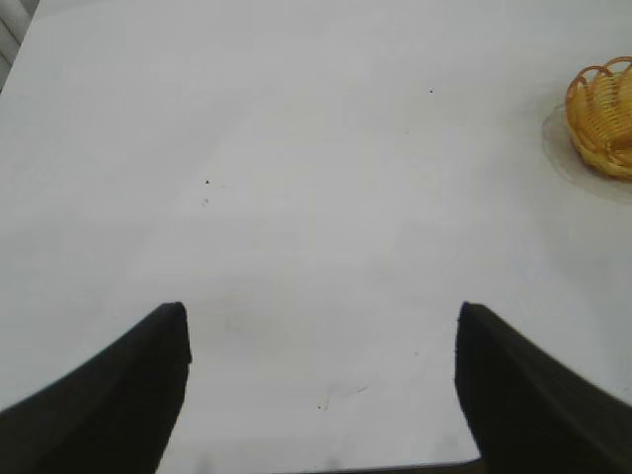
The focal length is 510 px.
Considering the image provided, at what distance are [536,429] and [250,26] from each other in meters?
0.514

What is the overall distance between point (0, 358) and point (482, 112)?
42.5 centimetres

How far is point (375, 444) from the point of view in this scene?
316 millimetres

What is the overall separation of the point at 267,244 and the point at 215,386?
110mm

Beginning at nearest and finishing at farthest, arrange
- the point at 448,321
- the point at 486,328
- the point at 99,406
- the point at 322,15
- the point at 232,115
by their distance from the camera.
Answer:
1. the point at 99,406
2. the point at 486,328
3. the point at 448,321
4. the point at 232,115
5. the point at 322,15

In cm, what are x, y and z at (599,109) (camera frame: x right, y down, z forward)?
(22.1, -9.2, 41.0)

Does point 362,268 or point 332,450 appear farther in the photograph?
point 362,268

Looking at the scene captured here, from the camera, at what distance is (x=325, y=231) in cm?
39.7

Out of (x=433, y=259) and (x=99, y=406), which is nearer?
(x=99, y=406)

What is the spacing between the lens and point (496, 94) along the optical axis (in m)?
0.477

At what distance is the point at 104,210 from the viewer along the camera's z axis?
0.406 metres

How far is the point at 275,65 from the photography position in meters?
0.496

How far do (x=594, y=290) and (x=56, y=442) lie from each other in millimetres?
381

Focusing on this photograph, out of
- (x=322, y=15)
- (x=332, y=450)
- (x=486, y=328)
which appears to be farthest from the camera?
(x=322, y=15)

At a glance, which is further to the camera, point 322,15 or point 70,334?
point 322,15

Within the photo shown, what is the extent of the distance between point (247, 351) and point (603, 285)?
0.848 feet

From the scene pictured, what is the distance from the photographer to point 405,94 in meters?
0.476

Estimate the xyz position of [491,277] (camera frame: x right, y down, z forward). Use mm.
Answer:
(124, 40, 375)

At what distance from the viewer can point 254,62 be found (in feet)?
1.635

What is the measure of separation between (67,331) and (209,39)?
313 millimetres

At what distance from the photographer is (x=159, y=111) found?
0.463 meters

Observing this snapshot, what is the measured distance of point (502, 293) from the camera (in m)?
0.368

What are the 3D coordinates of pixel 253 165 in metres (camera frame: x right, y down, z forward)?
(-0.058, -0.049, 0.431)
